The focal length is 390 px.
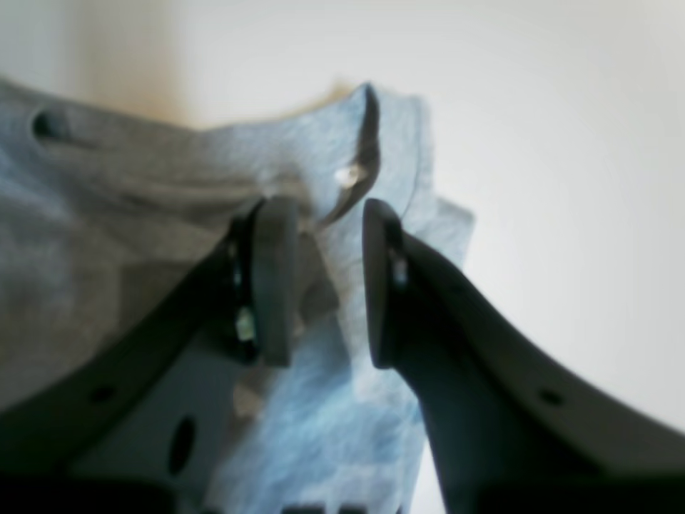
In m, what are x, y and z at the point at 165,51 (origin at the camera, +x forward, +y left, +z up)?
(0.194, 0.090, 0.104)

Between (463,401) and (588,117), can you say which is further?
(588,117)

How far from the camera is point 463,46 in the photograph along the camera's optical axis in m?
0.209

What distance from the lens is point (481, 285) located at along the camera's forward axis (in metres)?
0.199

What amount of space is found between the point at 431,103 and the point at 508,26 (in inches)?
2.45

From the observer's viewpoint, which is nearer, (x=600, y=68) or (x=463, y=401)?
(x=463, y=401)

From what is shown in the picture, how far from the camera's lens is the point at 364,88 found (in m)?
0.178

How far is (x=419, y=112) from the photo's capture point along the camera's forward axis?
200 mm

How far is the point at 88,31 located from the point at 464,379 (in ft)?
0.775

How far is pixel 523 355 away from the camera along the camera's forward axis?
0.215 feet

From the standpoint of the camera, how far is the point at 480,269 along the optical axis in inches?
7.85

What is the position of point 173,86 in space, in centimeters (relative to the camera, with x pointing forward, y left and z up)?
(19.3, 8.5, 8.6)

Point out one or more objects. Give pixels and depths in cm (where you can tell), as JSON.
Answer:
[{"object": "heather-grey T-shirt", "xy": [11, 250]}, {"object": "bare tabletop", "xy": [617, 178], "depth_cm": 21.1}]

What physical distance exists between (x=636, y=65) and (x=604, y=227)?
93 millimetres

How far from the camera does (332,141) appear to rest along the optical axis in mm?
171

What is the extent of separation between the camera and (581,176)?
0.209 m

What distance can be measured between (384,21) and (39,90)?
178 millimetres
